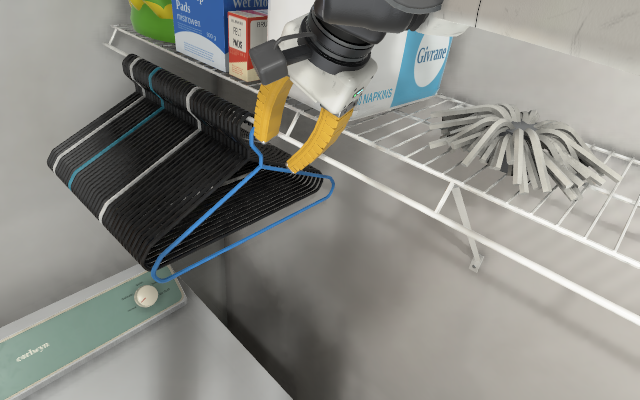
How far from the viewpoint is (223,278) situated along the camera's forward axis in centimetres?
163.4

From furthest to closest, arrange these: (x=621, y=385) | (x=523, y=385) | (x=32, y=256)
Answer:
(x=32, y=256) → (x=523, y=385) → (x=621, y=385)

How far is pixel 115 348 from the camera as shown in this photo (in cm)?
99.9

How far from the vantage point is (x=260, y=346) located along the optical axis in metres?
1.643

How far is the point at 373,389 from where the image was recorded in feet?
3.936

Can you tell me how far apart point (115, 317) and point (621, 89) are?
1133 millimetres

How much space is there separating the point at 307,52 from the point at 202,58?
45.4cm

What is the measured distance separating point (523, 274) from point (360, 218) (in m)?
0.380

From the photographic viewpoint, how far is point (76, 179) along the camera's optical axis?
0.749m

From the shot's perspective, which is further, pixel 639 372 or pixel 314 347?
pixel 314 347

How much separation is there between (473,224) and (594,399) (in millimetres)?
381

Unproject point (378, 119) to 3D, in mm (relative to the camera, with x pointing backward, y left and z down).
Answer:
(-842, -124, -170)

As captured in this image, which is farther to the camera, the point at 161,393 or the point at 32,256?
the point at 32,256

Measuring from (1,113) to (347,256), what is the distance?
84.7cm

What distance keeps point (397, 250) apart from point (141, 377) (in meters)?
0.679

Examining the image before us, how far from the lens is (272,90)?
42.8cm

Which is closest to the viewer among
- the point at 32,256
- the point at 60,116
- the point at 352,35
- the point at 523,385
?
the point at 352,35

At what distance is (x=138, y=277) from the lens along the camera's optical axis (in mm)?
1066

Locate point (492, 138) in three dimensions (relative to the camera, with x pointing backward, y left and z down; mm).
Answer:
(-454, -197, -70)

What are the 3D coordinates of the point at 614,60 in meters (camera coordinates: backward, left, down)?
(-0.076, -0.056, -0.026)

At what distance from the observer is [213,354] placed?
1.023 metres

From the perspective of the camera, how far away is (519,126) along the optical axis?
47.0 cm
